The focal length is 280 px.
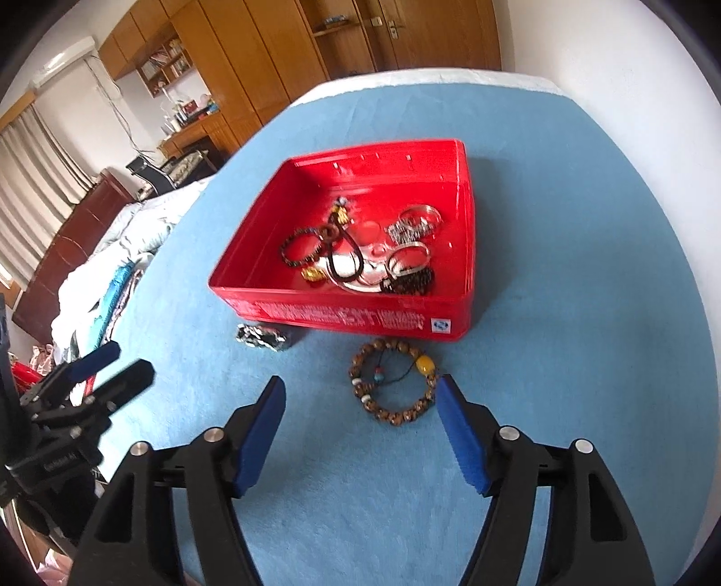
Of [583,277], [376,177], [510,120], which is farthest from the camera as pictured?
[510,120]

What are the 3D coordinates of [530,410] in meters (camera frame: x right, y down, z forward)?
(0.131, 0.080, 0.174)

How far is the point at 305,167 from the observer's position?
0.353 metres

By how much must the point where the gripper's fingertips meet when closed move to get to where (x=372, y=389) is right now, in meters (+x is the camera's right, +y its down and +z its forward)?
(0.008, 0.030, 0.086)

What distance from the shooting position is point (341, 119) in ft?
1.817

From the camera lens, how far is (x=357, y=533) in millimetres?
157

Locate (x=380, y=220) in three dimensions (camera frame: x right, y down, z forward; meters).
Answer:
(0.024, -0.105, 0.322)

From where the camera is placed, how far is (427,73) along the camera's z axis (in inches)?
27.91

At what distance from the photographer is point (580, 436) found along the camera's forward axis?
14.8 cm

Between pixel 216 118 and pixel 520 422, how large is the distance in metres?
2.922

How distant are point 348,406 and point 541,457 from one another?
0.171 metres

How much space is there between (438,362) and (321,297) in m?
0.107

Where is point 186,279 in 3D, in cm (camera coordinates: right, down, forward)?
(-27.8, -4.4, 37.6)

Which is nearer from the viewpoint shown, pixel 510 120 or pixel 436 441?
pixel 436 441

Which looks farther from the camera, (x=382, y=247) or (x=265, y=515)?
(x=382, y=247)

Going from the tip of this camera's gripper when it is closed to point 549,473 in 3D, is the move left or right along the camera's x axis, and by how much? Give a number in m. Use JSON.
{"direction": "right", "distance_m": 0.056}

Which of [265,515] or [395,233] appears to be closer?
[265,515]

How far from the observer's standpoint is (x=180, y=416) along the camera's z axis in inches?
9.76

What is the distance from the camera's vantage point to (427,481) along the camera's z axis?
169 mm

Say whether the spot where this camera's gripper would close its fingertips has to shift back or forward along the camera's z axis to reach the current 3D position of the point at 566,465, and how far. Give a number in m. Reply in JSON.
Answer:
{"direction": "back", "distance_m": 0.073}

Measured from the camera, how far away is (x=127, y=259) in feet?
3.357

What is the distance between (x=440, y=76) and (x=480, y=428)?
3.380ft

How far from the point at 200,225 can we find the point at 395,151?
0.392m

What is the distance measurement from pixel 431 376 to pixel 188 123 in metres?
3.382

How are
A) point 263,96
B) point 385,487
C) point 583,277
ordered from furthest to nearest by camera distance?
point 263,96 > point 583,277 > point 385,487

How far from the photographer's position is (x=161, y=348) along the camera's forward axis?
1.031 ft

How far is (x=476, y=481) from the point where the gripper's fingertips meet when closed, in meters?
0.074
